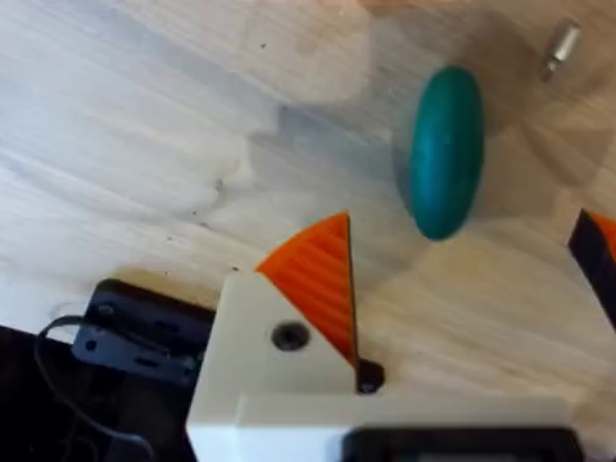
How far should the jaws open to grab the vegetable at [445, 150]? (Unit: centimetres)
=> Maybe 3.2 centimetres.
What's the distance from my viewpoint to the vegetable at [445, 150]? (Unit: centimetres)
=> The camera is 21.2 centimetres from the vegetable at [445, 150].
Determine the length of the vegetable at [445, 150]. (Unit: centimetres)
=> Estimated 8.5 centimetres.
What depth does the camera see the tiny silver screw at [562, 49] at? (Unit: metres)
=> I'd estimate 0.217 metres.
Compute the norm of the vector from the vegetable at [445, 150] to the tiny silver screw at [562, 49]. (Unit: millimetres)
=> It's about 74 millimetres.
